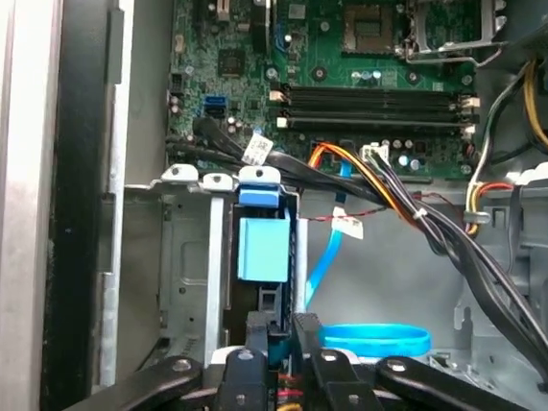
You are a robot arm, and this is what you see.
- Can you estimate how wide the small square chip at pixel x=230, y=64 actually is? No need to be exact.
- 2 centimetres
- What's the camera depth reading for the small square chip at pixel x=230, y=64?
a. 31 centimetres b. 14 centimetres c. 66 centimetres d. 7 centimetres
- a. 31 centimetres
